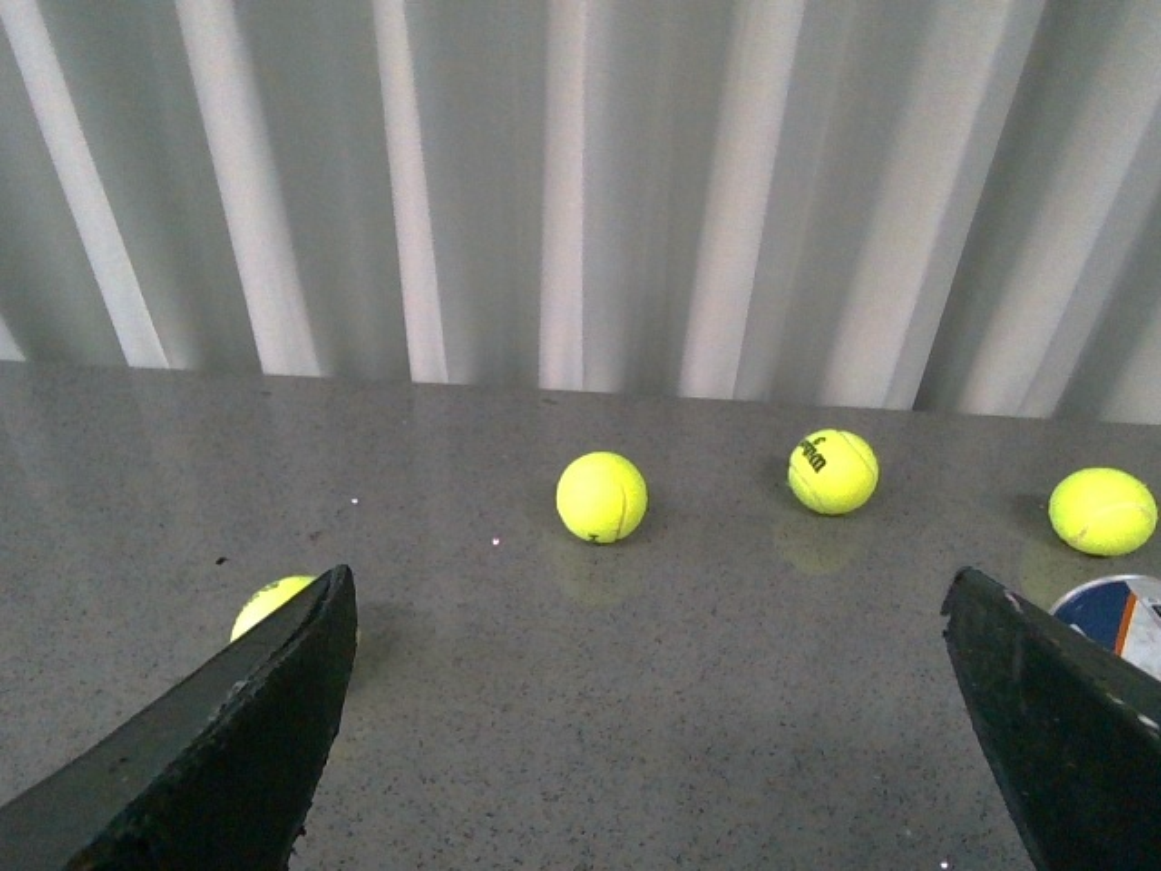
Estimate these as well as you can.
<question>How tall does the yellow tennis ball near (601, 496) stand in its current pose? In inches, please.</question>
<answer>2.3 in</answer>
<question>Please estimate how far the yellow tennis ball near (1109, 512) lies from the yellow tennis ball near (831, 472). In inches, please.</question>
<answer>7.9 in</answer>
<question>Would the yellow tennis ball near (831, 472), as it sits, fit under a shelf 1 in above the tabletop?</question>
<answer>no</answer>
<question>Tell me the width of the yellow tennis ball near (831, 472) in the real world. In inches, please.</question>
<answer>2.7 in</answer>
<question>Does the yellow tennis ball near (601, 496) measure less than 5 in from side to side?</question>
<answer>yes</answer>
